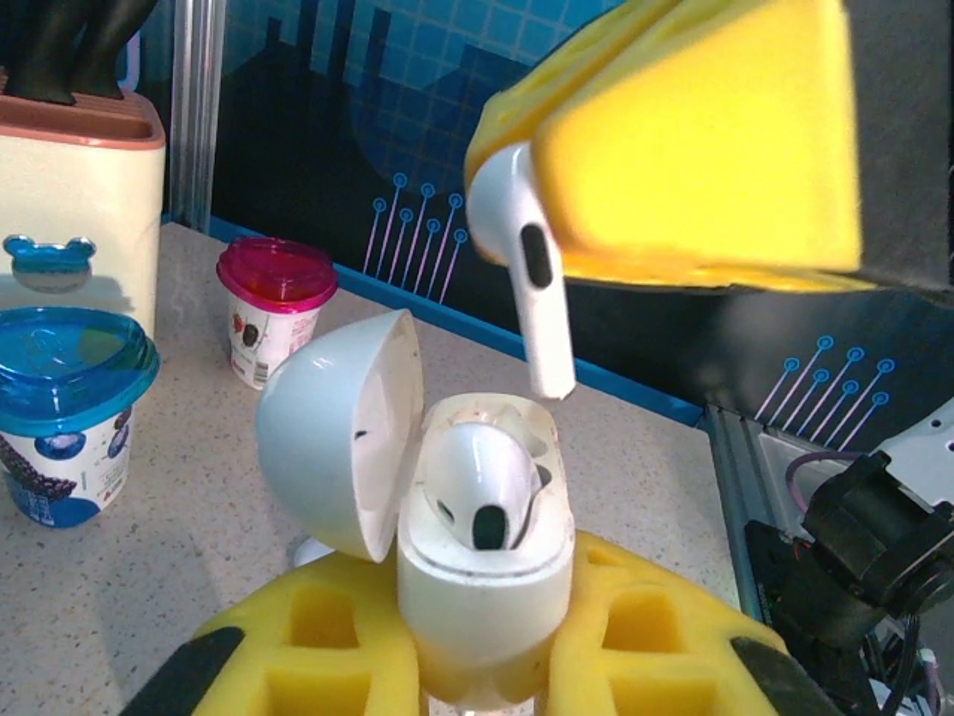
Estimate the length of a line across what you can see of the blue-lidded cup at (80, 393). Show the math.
True span ≈ 13.0 cm
Edges: (80, 308), (80, 524)
Span in pixels = 524 − 308 = 216 px
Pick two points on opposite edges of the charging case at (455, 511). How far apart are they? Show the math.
True span ≈ 4.5 cm
Edges: (321, 337), (552, 636)
Span in pixels = √((552 − 321)² + (636 − 337)²) = 378 px
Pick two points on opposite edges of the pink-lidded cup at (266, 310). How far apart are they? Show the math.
True span ≈ 7.9 cm
Edges: (229, 317), (326, 301)
Span in pixels = √((326 − 229)² + (317 − 301)²) = 98 px
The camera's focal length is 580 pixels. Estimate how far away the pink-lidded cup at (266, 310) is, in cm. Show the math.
Distance from the camera = focal length × true span ÷ span in pixels = 580 × 7.9 ÷ 98 = 46.8 cm
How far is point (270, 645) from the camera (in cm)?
5.9
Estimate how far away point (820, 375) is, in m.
0.68
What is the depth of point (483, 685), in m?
0.06
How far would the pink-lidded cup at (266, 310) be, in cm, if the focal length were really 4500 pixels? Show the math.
Distance from the camera = focal length × true span ÷ span in pixels = 4500 × 7.9 ÷ 98 = 362.8 cm
